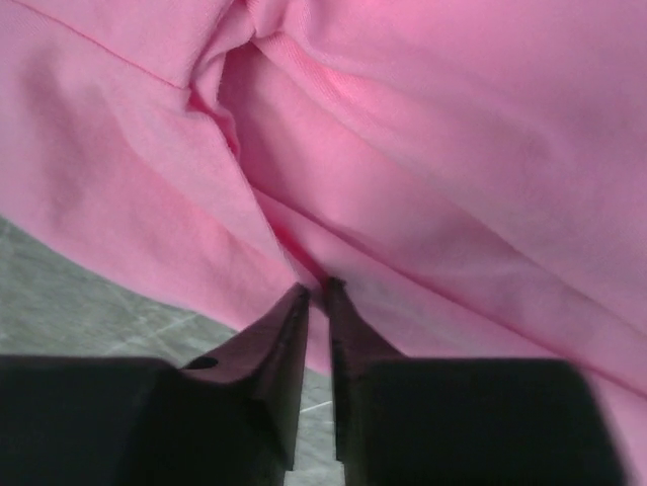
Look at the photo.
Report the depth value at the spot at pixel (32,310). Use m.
0.201 m
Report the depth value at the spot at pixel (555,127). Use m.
0.105 m
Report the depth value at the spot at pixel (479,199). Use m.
0.117 m
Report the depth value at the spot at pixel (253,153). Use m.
0.129 m
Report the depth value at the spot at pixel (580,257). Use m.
0.123 m
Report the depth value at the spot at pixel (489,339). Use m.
0.148 m
